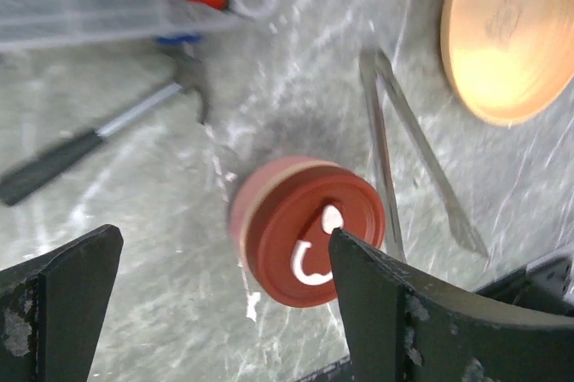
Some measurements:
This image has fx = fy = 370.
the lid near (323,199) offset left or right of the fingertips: 7 cm right.
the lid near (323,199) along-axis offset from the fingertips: 8 cm.
